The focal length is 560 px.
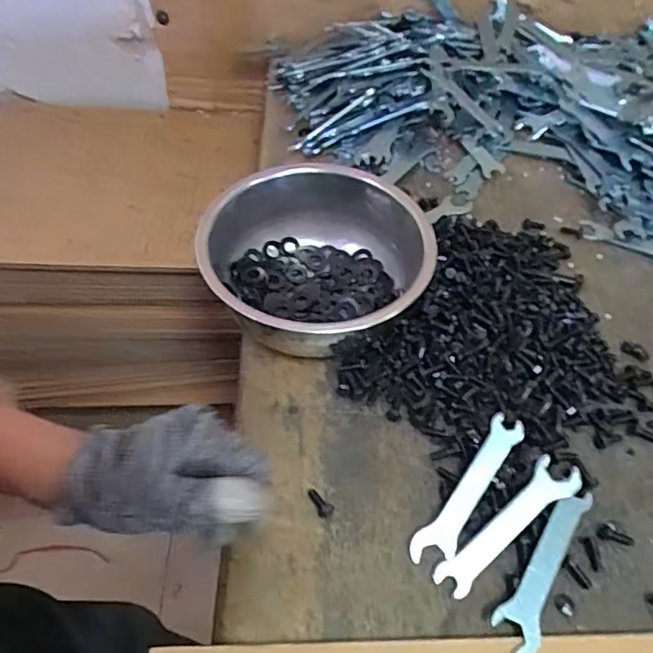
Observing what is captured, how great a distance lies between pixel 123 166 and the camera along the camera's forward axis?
0.744 metres

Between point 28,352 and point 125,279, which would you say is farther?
point 28,352

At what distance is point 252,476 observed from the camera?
0.305m

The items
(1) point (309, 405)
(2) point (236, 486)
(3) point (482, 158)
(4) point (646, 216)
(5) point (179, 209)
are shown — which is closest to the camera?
(2) point (236, 486)

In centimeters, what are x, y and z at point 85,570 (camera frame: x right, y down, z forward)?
(-22.3, 22.7, 52.2)

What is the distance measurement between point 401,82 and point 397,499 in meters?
0.453

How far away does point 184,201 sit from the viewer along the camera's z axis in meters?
0.688

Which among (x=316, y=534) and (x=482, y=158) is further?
(x=482, y=158)

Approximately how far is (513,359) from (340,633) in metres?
0.228

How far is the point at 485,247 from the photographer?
19.35 inches

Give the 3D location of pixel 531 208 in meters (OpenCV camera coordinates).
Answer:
(0.203, -0.117, 0.557)

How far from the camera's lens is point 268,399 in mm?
411

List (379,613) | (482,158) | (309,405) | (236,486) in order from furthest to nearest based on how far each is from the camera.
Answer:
(482,158), (309,405), (379,613), (236,486)

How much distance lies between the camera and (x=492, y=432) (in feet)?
1.226

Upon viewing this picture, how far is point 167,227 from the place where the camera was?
674 mm

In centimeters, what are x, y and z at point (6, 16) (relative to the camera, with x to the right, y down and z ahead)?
(-39.7, -38.3, 69.6)

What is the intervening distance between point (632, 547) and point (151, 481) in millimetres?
298

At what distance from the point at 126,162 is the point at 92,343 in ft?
0.797

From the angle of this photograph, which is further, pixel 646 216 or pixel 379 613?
pixel 646 216

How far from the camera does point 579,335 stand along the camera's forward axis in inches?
17.56

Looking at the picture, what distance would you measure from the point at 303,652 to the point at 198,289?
1.385 feet

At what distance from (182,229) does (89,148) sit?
235mm

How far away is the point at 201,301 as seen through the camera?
65.5 cm
